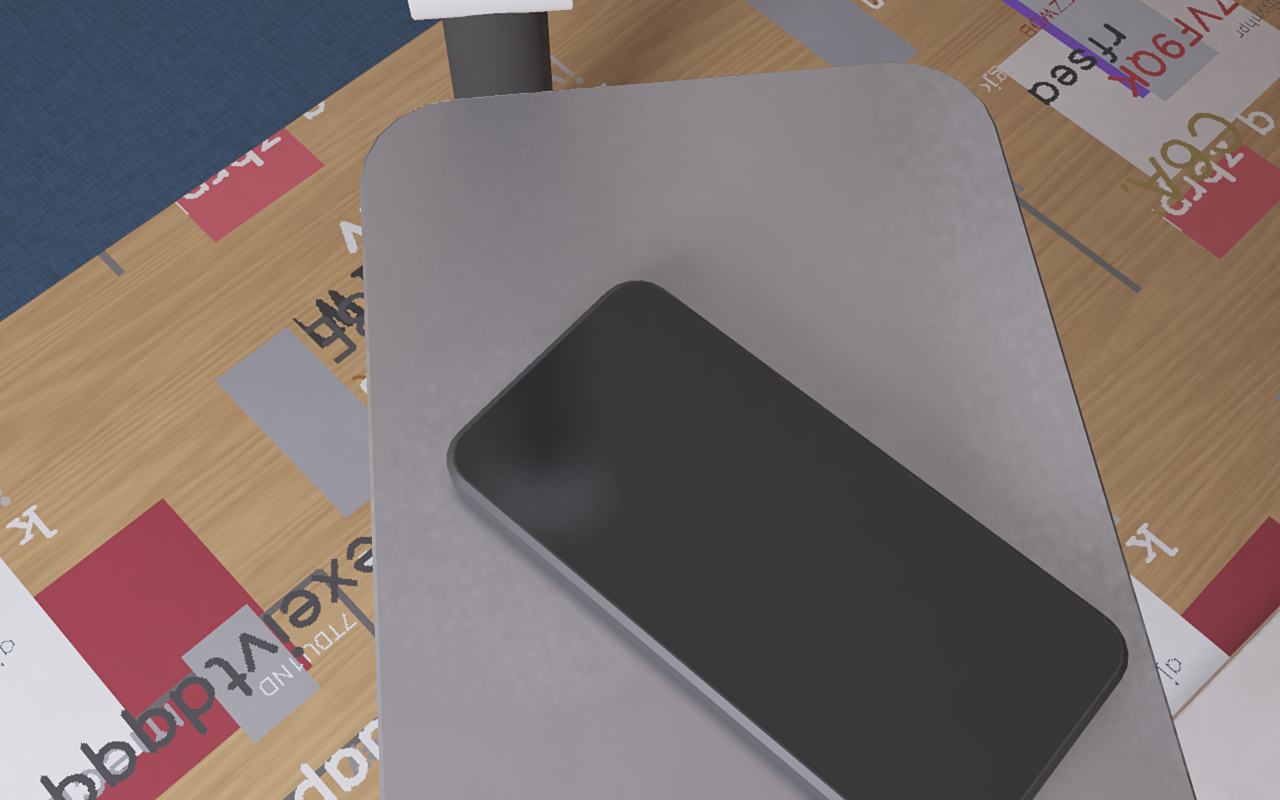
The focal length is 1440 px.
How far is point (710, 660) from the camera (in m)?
0.30
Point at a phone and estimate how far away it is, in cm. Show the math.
Position in the image: (785, 562)
Edges: (517, 377), (1051, 773)
Apparent size = √((1051 − 517)² + (773 − 377)²) = 665 px
Actual size ≈ 14.3 cm
Distance from the camera = focal length × actual size / apparent size = 1440 × 14.3 / 665 = 31.0 cm
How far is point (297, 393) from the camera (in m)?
0.62
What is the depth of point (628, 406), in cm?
32.9
